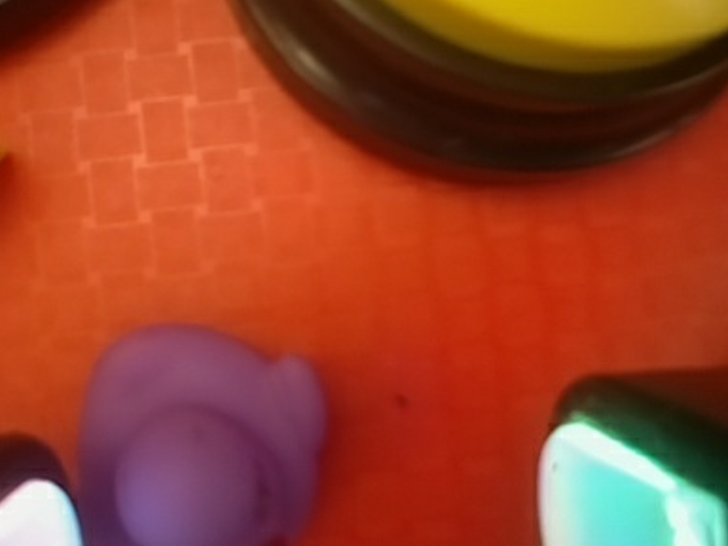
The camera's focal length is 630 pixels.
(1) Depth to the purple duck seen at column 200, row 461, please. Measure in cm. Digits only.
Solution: 6.5
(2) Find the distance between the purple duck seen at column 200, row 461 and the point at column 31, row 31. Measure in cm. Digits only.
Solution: 6.9
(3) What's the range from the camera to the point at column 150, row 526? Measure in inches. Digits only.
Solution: 2.5
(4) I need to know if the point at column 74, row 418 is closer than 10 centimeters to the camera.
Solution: yes
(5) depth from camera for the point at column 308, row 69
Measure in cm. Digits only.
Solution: 8.2
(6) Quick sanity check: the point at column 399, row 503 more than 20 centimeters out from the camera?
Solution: no
